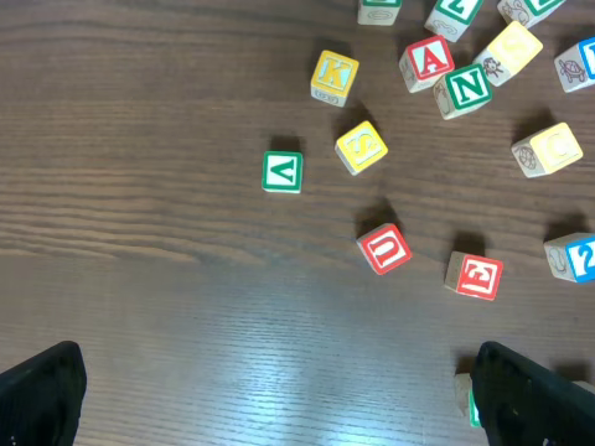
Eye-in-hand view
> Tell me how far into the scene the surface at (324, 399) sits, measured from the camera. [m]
Its depth is about 0.348m.
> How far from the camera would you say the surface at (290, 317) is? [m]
The depth is 0.349m.
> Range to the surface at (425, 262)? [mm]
It's roughly 344mm from the lens.
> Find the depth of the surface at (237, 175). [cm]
Its depth is about 35.0cm.
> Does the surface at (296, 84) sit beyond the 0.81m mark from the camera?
no
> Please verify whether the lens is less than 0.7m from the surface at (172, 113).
yes
